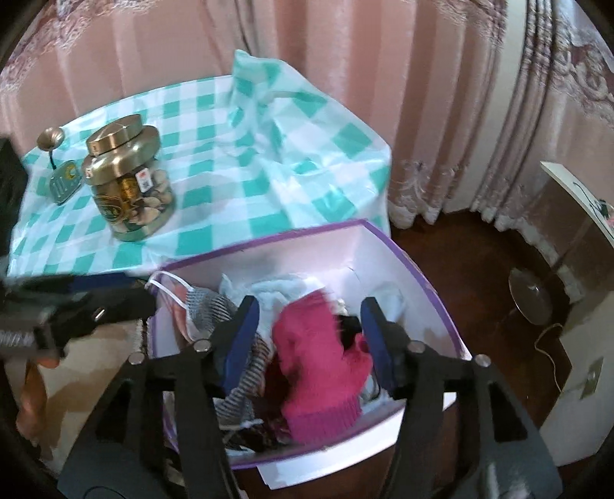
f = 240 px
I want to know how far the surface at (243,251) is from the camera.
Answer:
Roughly 11.7 in.
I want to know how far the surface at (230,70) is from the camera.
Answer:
Roughly 22.6 in.
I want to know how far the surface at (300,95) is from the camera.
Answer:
Roughly 14.6 in.
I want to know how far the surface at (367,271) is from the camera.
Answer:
Roughly 14.7 in.
